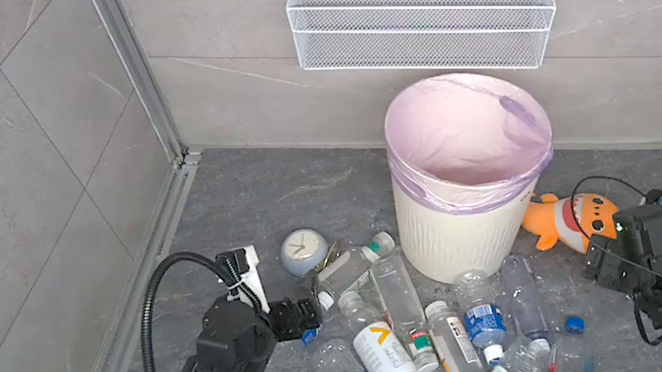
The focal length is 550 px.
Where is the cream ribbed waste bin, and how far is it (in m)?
(436, 242), 0.900 m
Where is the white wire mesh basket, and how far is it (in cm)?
(331, 27), 95.2 cm
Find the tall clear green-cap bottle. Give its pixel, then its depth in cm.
(391, 278), 101.4 cm
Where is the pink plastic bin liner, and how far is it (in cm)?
(458, 144), 102.9 cm
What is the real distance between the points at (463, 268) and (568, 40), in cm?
48.6
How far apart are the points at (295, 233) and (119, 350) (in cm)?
36.4
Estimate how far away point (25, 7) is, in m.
0.79
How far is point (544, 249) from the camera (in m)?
1.04
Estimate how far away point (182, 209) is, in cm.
113.2
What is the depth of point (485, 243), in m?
0.90
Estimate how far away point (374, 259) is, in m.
1.01
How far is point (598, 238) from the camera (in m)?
0.77
